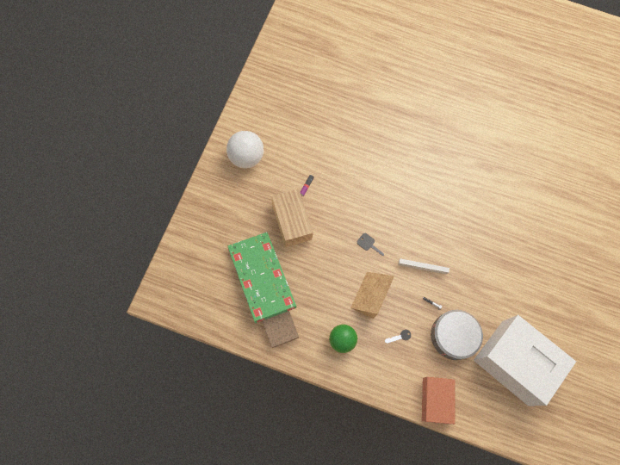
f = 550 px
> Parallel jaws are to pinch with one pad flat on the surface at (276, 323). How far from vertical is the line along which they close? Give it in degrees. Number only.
0
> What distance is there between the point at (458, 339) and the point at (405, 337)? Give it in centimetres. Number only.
9.2
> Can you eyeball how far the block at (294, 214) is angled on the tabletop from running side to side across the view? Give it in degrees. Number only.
73
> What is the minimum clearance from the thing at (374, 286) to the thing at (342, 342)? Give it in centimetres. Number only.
3.6
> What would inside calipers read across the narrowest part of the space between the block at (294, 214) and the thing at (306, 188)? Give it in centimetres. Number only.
0.6
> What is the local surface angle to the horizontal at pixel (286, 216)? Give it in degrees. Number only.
0
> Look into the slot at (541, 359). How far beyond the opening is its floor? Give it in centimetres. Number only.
0.7
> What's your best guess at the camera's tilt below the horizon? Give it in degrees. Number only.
72
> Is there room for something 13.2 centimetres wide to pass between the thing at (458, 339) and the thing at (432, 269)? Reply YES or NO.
NO
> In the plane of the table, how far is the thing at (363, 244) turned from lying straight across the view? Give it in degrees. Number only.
39
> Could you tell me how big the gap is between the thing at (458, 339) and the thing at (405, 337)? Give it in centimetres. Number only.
3.5
